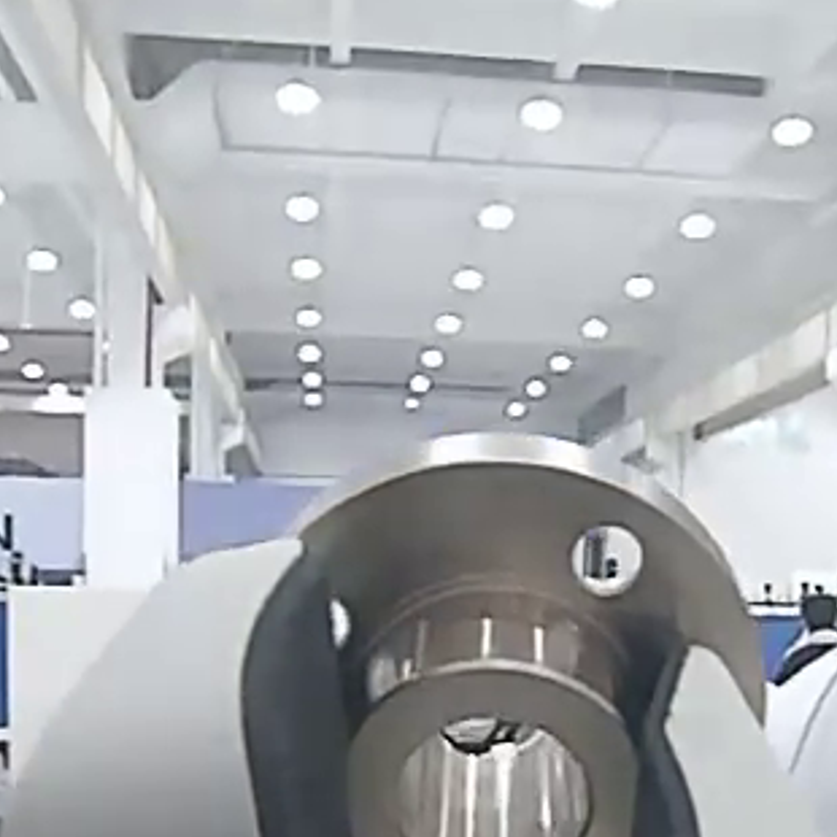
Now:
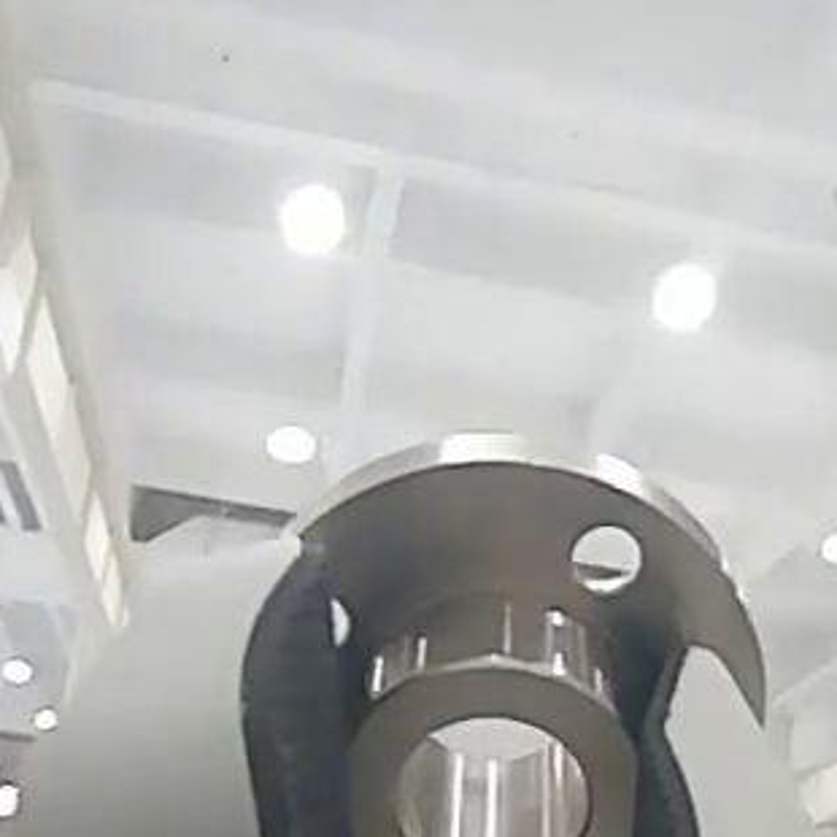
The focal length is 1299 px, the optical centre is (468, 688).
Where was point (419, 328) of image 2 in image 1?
out of view
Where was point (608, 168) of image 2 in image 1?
out of view
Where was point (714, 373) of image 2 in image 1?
out of view
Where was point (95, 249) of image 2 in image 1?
out of view
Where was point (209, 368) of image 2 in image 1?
out of view
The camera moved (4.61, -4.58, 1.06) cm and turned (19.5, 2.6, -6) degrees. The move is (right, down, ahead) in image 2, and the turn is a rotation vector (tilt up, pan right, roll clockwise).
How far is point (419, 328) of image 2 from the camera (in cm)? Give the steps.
In image 1: out of view, so can't triangulate
Depth ≈ 689.3 cm
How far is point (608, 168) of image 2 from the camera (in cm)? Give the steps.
In image 1: out of view, so can't triangulate
Depth ≈ 571.1 cm
